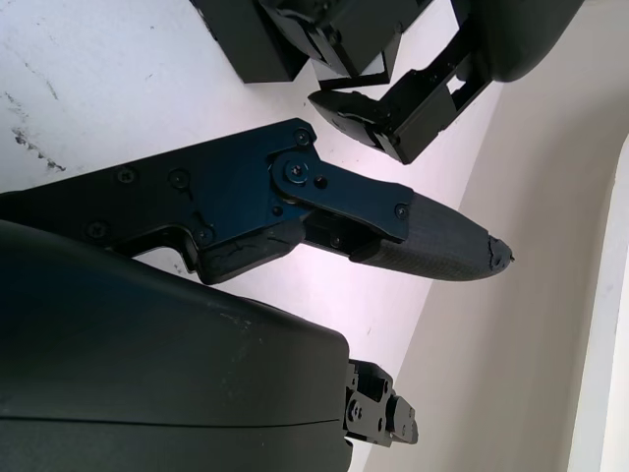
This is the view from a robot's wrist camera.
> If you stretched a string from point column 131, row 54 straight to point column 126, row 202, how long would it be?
157mm
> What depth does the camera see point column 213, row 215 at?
78mm
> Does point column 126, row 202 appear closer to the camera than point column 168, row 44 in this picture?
yes
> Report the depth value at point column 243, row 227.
80mm
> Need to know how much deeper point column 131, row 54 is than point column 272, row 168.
108mm
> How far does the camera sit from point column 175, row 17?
203mm
